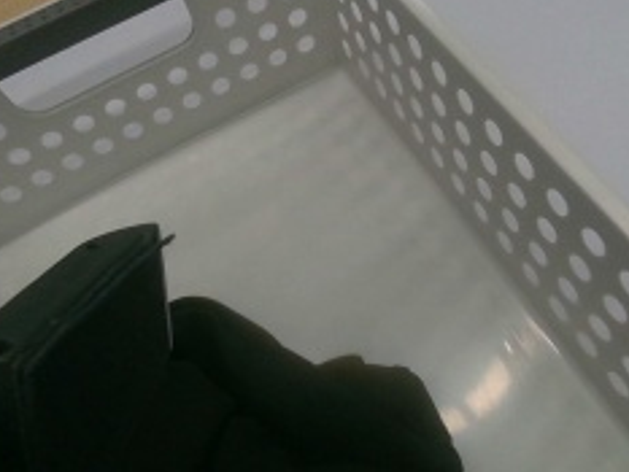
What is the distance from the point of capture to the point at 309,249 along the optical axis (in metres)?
0.248

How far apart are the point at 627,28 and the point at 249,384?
0.247 metres

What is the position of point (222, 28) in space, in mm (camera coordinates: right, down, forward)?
(-39, -89, 250)

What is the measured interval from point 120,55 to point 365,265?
19.2 centimetres

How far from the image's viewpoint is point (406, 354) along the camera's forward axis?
0.219 meters

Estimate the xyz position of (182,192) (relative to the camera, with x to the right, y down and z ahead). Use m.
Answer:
(-0.060, -0.020, 0.274)

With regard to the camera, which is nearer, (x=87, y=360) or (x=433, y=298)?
(x=87, y=360)

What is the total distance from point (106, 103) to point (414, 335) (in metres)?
0.160

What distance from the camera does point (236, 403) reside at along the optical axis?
0.141 m

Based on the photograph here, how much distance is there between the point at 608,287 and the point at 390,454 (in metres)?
0.075

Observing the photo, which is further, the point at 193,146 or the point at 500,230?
the point at 193,146

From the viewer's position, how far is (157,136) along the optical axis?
0.276 meters

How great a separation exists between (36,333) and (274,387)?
0.087 m

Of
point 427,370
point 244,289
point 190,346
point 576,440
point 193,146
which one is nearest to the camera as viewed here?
point 190,346

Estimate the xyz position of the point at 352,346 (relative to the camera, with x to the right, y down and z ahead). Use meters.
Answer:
(0.015, 0.042, 0.225)

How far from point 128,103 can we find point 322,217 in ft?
0.319

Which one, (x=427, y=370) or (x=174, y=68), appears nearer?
(x=427, y=370)

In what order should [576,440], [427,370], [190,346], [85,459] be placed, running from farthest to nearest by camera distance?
[427,370] → [576,440] → [190,346] → [85,459]

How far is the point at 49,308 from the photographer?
72 millimetres

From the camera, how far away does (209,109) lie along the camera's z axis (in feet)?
0.911

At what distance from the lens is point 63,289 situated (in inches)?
3.01

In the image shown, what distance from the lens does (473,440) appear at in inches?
7.91

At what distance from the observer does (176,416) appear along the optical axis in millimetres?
128
